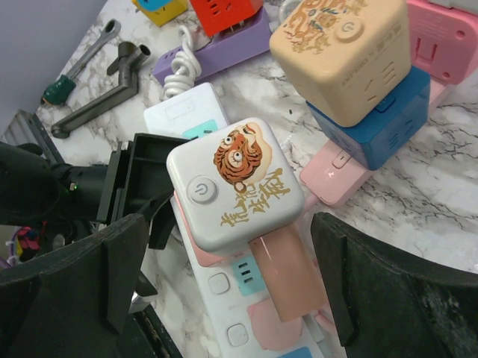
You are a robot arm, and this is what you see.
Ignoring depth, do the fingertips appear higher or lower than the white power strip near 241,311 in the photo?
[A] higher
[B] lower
A

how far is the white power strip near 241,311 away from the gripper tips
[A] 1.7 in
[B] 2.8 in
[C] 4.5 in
C

